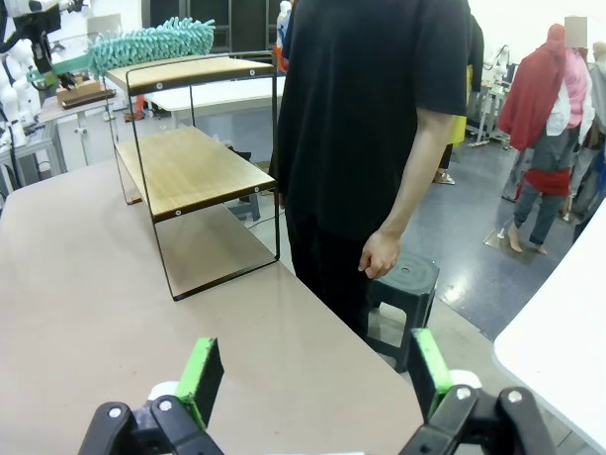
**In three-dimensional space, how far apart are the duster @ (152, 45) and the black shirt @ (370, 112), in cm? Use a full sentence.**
From the duster @ (152, 45) to the black shirt @ (370, 112) it is 47.5 centimetres.

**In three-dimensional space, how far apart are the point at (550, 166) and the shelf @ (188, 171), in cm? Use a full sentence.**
From the point at (550, 166) to the shelf @ (188, 171) it is 213.7 centimetres.

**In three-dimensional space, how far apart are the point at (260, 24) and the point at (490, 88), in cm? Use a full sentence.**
From the point at (260, 24) to the point at (490, 88) it is 521.4 centimetres.

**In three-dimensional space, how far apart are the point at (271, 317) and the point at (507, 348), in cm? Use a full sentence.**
From the point at (271, 317) to the point at (507, 348) it is 37.5 centimetres.

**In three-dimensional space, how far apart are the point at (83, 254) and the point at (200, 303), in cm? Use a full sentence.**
From the point at (83, 254) to the point at (200, 303) it is 31.2 centimetres.

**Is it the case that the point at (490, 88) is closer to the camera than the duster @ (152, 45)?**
no

